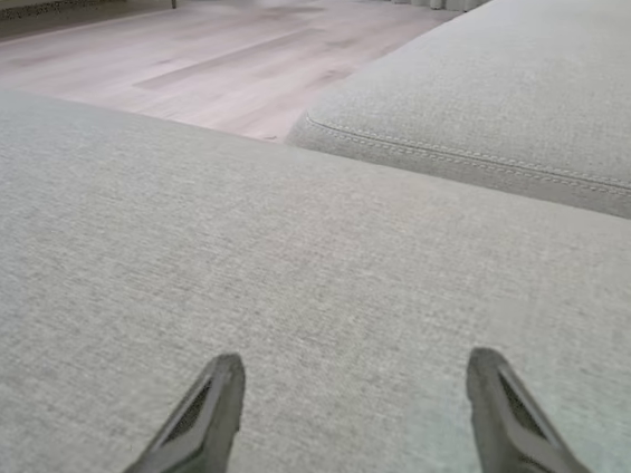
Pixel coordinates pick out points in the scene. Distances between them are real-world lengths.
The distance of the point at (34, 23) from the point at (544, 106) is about 2608mm.
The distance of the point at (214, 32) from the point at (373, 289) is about 2551mm.
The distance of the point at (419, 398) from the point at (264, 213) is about 109mm.
